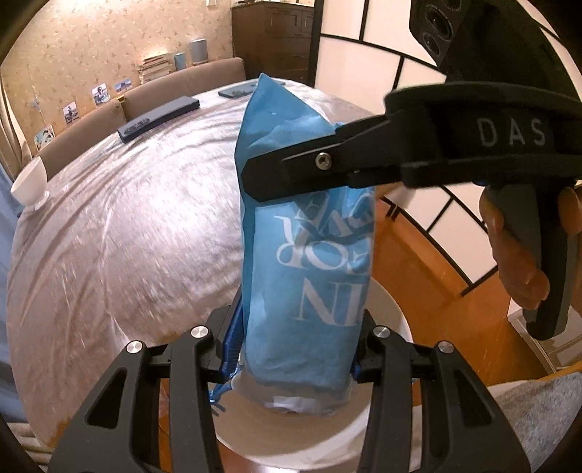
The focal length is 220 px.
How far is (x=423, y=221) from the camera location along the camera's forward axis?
3.728 feet

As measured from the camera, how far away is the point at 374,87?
82.8 cm

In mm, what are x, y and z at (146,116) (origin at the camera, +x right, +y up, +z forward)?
(-256, 219, 299)

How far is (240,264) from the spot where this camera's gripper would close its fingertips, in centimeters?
4.9

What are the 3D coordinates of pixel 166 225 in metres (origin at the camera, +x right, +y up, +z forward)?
(-0.109, 0.011, 0.179)

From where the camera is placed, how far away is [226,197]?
0.199 metres

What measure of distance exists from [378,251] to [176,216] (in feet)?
3.849

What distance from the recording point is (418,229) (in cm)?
120.0

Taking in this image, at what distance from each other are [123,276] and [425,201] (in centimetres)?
129.4

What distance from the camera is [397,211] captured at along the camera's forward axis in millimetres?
1311

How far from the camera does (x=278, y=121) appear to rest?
0.092 m

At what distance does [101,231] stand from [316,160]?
0.744ft

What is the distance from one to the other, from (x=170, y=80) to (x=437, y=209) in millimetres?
1803

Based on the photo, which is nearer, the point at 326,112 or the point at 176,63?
the point at 326,112

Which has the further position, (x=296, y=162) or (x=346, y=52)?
(x=346, y=52)

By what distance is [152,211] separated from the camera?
188 mm

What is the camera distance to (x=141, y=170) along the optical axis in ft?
0.737

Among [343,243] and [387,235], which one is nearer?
[343,243]

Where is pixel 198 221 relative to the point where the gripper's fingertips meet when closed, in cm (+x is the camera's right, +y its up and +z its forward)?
(-7.8, 4.9, 5.2)

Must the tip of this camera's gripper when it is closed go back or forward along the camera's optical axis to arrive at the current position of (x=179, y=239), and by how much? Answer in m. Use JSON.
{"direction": "forward", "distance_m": 0.040}

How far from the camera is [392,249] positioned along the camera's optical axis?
1.192 metres

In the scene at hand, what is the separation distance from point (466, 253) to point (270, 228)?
4.218ft

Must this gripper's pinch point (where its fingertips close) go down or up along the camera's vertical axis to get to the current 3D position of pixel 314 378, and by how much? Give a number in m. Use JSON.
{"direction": "down", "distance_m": 0.019}

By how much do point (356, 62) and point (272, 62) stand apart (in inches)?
34.31

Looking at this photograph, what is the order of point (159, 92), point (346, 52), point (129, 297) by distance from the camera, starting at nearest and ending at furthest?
point (129, 297), point (346, 52), point (159, 92)

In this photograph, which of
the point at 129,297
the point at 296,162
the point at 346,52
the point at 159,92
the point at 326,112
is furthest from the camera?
the point at 159,92

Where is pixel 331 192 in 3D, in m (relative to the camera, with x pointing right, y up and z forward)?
(0.016, 0.017, 0.081)
